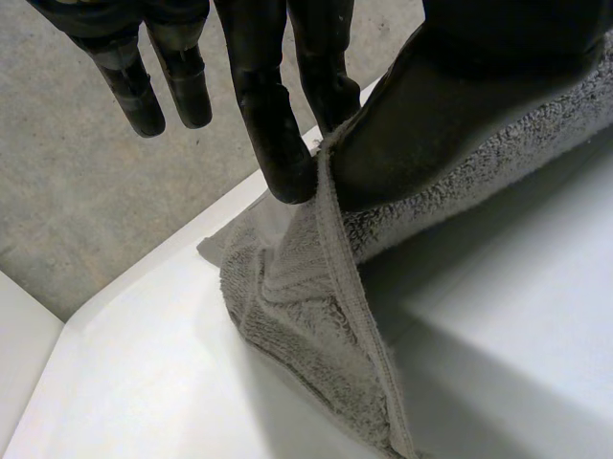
Between the spot at (359, 56) and the spot at (100, 211), the one closer to the camera is the spot at (100, 211).
The spot at (36, 278) has a depth from the camera of 0.60 m.
From where the picture was taken, the spot at (29, 229) is about 0.58 m away.
In camera coordinates, the spot at (189, 251) has a depth of 0.54 m.
